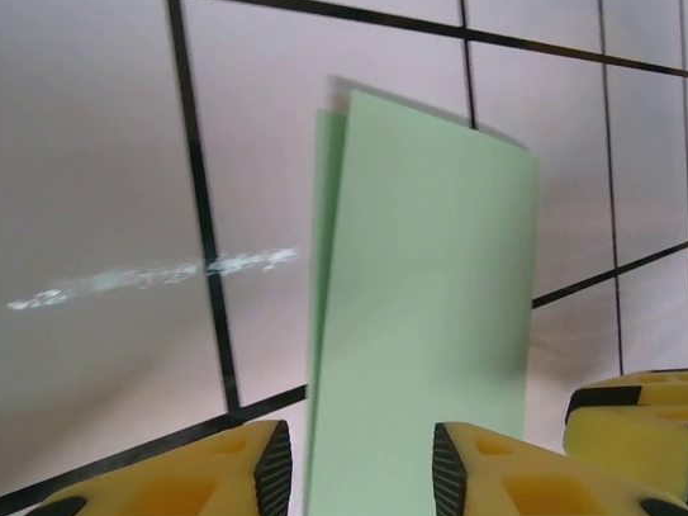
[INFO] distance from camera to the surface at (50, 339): 0.097 metres
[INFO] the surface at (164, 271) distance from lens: 0.110 metres
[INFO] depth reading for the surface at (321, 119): 0.135 metres
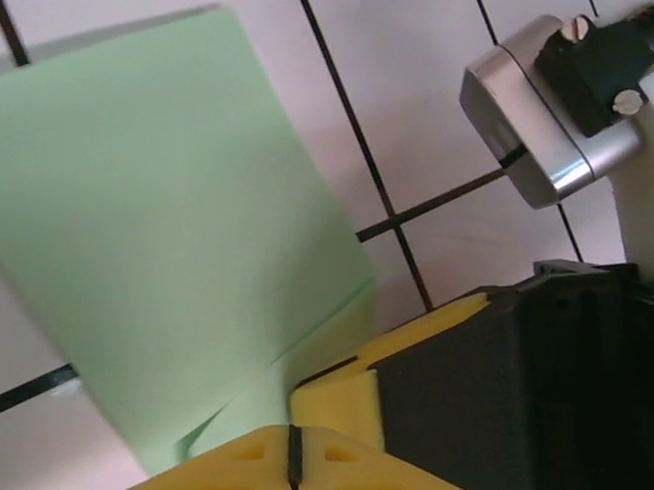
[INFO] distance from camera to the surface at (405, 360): 0.124 metres
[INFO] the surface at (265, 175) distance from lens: 0.168 metres
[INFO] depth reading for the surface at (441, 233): 0.208 metres
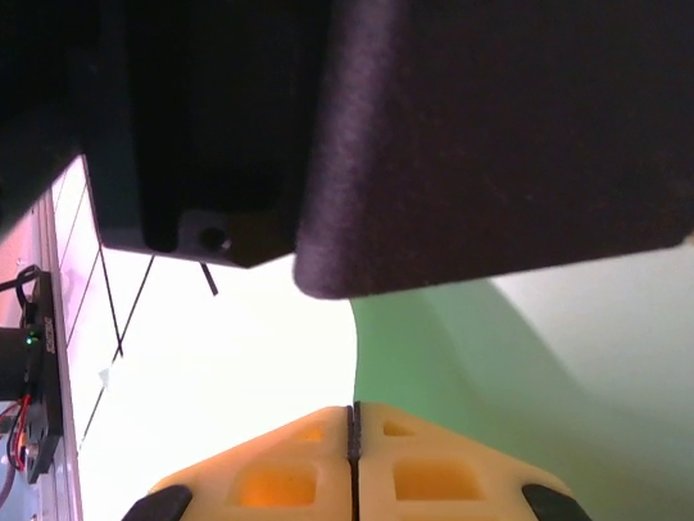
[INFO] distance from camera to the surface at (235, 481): 0.067 metres
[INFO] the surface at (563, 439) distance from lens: 0.090 metres
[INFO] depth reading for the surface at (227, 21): 0.039 metres
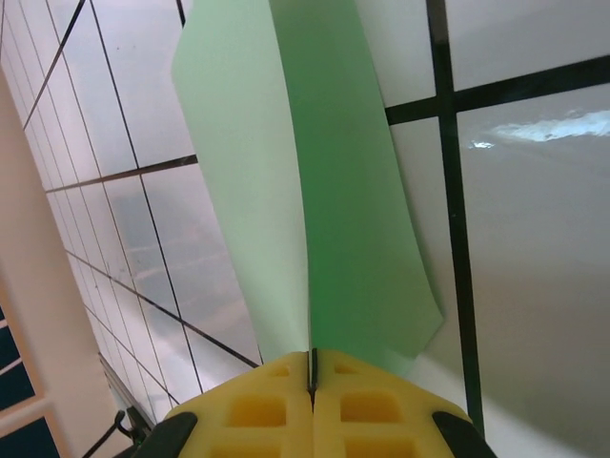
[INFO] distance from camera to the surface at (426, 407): 0.064 metres
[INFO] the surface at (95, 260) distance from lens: 0.439 metres
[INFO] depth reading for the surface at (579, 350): 0.069 metres
